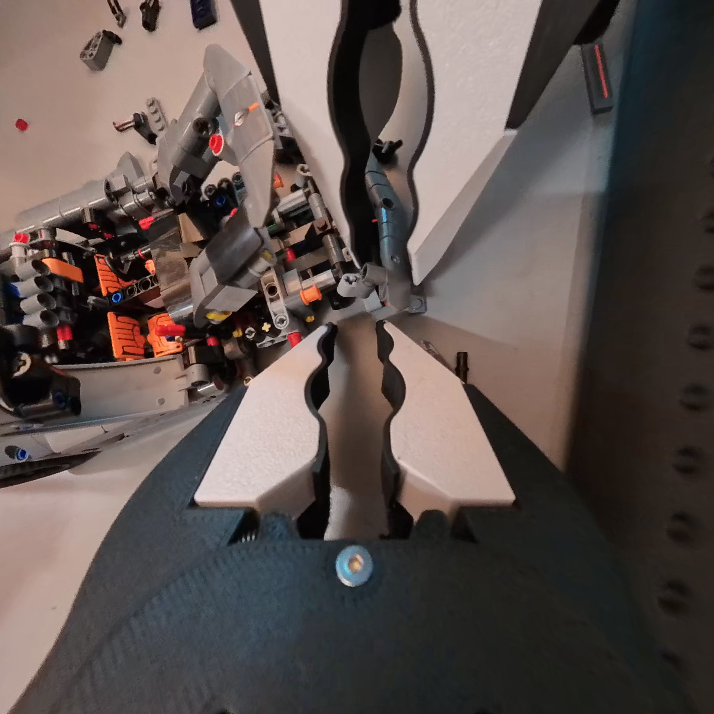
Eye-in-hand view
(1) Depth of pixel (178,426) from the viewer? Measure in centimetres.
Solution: I'd say 16.9cm.
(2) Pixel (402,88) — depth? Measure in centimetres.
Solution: About 17.1cm.
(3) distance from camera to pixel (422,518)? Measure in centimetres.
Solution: Looks like 5.9cm.
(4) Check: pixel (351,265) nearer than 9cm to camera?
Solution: no
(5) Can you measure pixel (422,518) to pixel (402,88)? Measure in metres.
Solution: Just about 0.217m.
